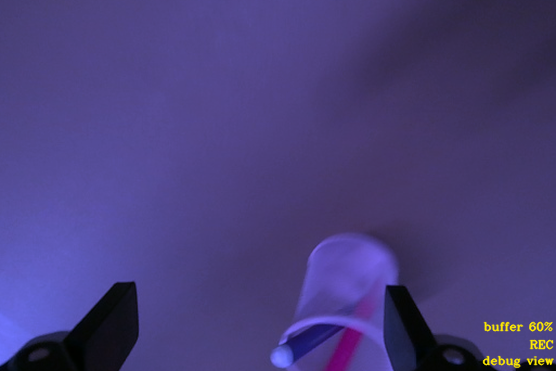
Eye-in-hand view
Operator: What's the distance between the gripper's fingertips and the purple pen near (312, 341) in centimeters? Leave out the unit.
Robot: 18.7
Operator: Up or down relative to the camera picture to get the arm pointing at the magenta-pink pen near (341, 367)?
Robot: down
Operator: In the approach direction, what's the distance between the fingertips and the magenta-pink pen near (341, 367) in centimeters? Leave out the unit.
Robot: 16.1
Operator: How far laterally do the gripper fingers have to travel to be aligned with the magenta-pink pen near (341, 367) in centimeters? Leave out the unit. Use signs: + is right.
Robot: 5.1
